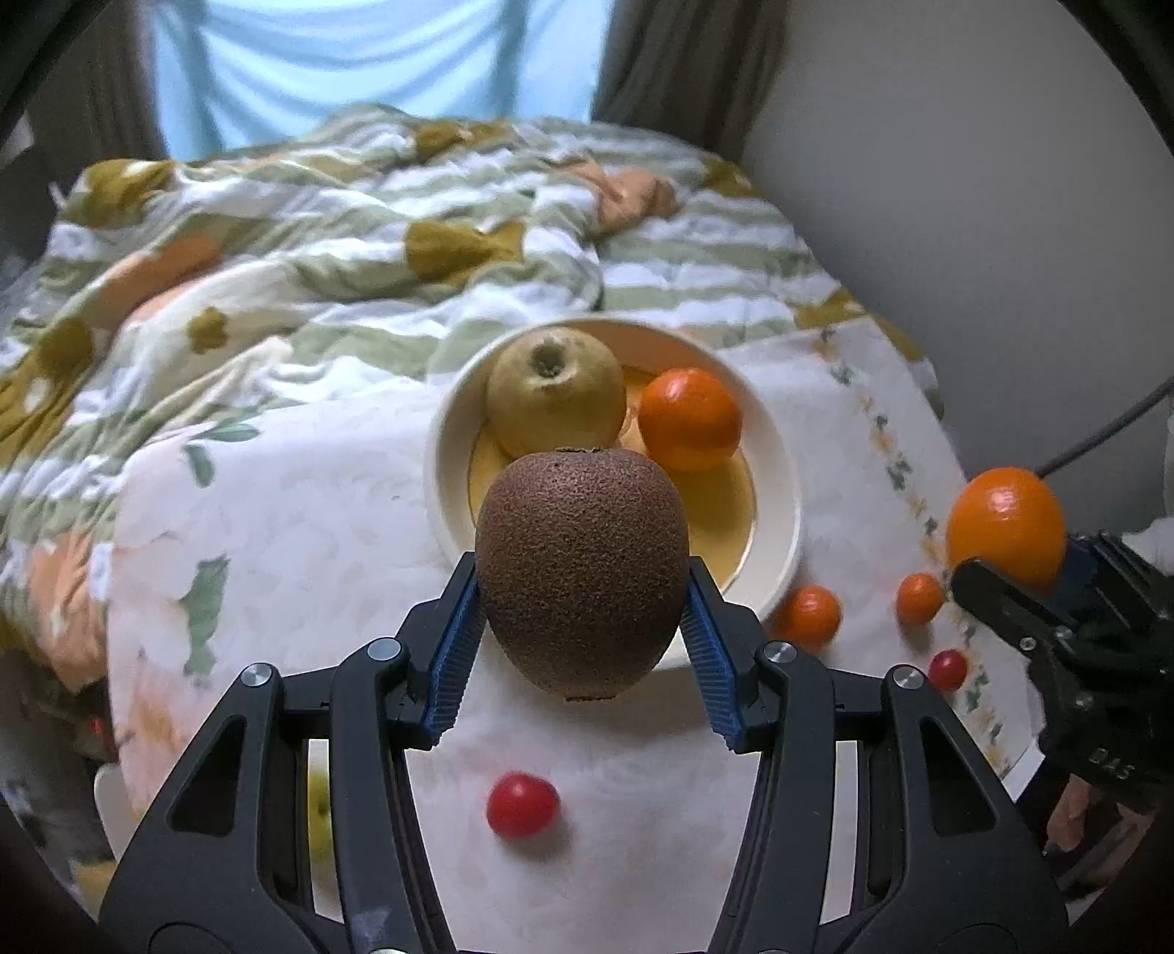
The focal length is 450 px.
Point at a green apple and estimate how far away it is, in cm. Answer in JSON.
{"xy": [556, 392], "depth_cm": 19.9}
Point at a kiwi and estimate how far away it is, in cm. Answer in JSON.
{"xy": [580, 534], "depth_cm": 9.3}
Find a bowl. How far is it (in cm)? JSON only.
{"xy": [768, 564], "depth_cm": 21.8}
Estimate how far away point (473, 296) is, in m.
0.507
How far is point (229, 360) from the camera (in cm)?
44.2
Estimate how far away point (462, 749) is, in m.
0.169
